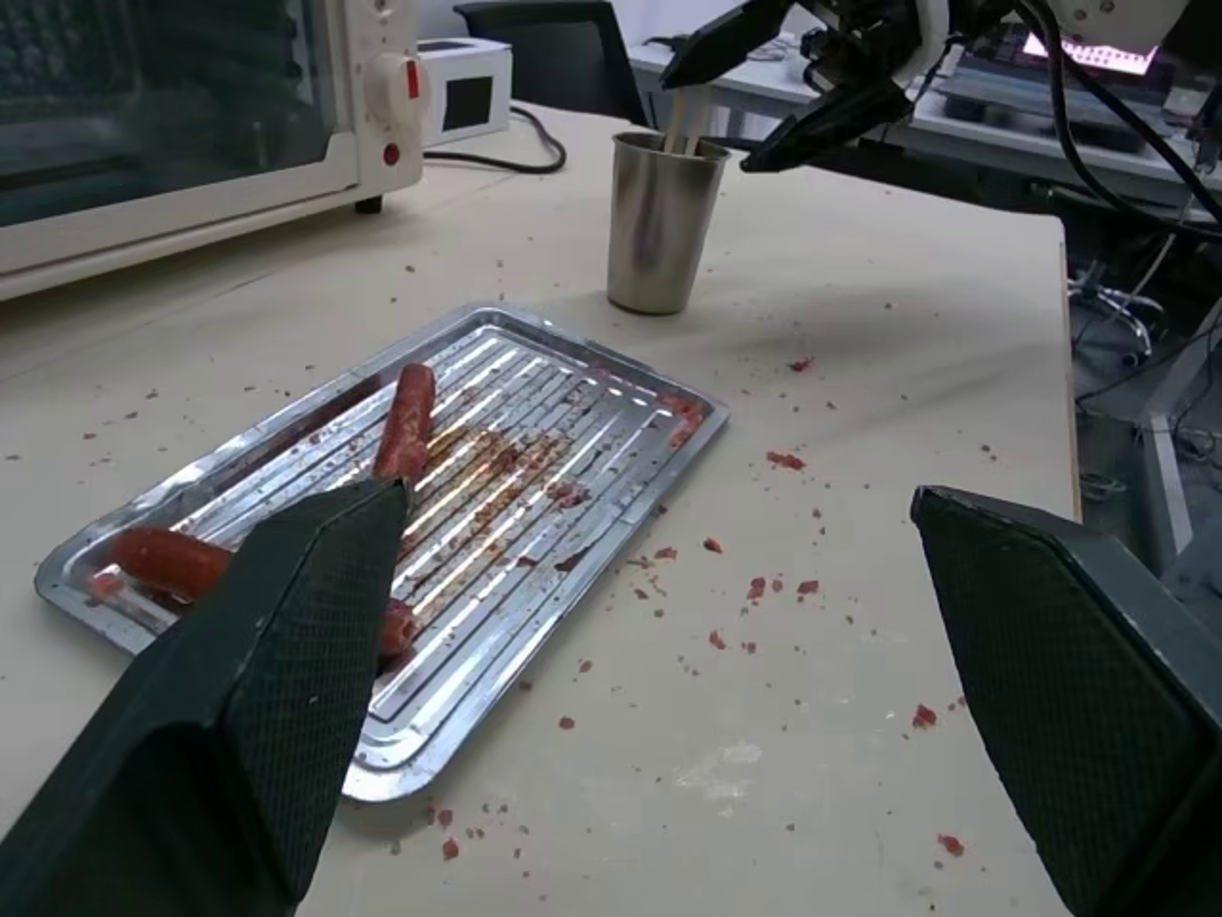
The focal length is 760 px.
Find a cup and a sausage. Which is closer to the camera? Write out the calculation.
Cup: at (663, 191), depth ≈ 37.3 cm
Sausage: at (409, 425), depth ≈ 28.1 cm
Comparison: 28.1 < 37.3
Answer: sausage
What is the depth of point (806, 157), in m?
0.371
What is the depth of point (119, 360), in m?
0.326
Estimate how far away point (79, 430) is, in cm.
28.2
